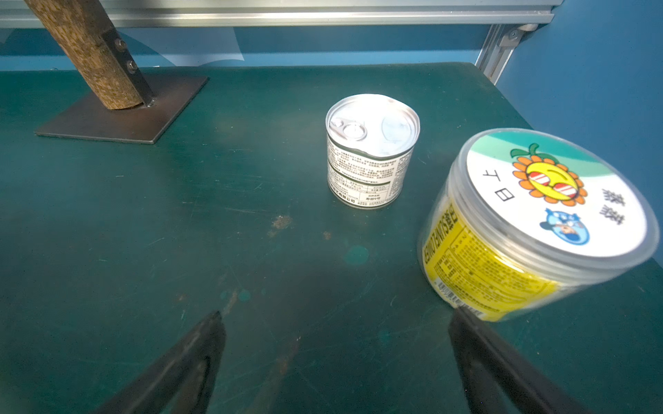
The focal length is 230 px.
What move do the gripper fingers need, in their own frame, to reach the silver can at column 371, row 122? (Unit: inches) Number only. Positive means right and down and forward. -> +1.1, -2.0, +5.6
